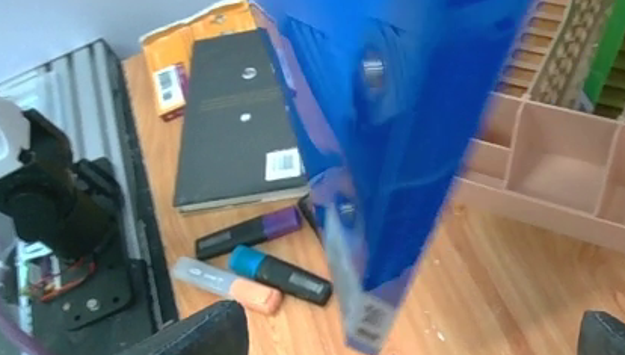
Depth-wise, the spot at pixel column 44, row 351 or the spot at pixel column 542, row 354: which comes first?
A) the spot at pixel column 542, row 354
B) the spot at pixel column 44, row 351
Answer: A)
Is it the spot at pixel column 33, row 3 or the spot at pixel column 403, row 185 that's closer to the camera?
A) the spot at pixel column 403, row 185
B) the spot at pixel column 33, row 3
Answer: A)
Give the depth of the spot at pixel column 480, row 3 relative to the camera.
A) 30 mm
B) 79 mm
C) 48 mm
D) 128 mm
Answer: D)
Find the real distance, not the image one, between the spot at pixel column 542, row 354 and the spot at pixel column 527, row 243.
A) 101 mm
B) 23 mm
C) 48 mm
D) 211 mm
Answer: A)
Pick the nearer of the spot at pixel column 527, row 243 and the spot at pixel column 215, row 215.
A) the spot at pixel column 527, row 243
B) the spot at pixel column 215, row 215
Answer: A)
